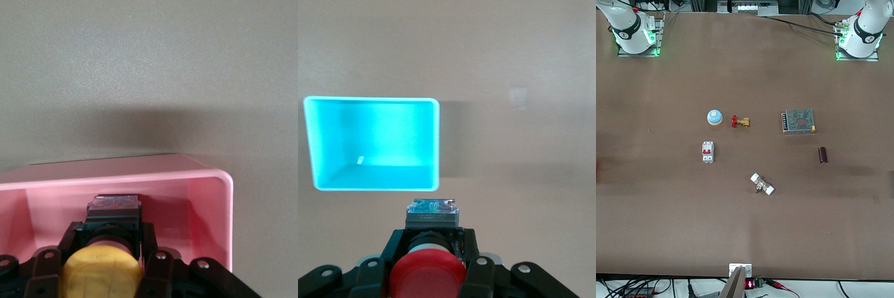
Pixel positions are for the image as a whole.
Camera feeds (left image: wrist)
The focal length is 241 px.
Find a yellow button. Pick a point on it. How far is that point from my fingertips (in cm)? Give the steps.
Where the fingertips would meet: at (113, 237), depth ≈ 16.4 cm
Yellow button: at (100, 271), depth ≈ 10.7 cm
Forward = object depth − fingertip depth = 10.7 − 16.4 = -5.7 cm
Right of the fingertips ≈ -0.2 cm
Down from the fingertips ≈ -0.5 cm
Distance = √(forward² + right² + down²) = √((-5.7)² + (-0.2)² + (-0.5)²) = 5.7 cm
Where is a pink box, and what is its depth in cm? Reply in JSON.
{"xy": [211, 205], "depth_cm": 13.9}
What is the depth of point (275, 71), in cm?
16.5
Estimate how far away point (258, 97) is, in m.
0.168
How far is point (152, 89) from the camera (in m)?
0.171
